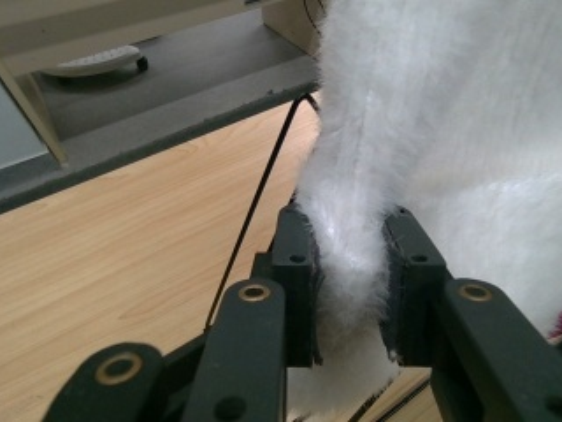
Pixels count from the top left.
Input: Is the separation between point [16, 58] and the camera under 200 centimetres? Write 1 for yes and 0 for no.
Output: 1
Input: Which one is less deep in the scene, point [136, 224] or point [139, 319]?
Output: Point [139, 319]
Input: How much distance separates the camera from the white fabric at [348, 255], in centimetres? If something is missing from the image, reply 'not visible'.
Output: ~8.7 centimetres
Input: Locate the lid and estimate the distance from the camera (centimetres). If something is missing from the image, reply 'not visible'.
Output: not visible
